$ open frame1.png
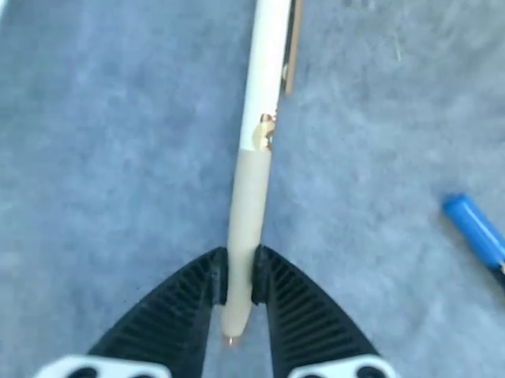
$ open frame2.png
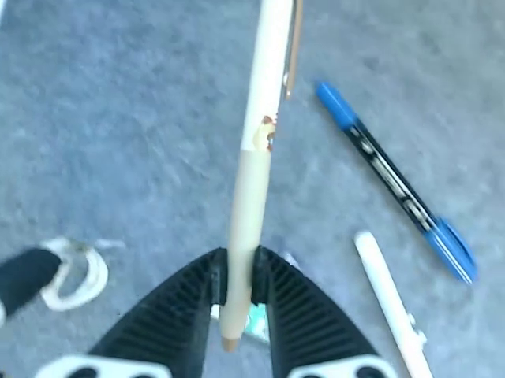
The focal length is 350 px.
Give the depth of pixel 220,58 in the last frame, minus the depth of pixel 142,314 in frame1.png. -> 0.092 meters.
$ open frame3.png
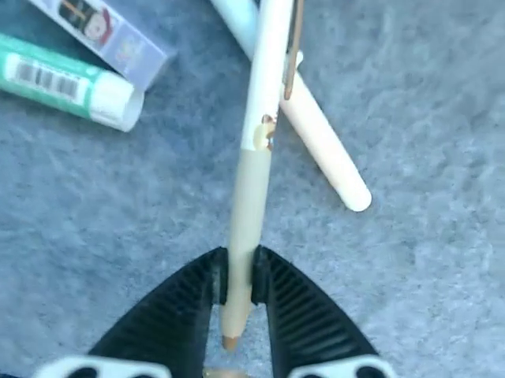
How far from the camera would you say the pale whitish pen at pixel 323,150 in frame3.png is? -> 0.136 meters.
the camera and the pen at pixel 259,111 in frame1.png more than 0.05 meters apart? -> Yes.
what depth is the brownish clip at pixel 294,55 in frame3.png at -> 0.121 meters.
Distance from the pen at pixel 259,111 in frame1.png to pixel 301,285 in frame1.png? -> 0.057 meters.
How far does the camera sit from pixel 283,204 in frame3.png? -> 0.156 meters.
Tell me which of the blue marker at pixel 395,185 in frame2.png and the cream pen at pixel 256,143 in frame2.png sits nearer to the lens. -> The cream pen.
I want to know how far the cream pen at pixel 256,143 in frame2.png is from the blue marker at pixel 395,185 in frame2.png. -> 0.102 meters.
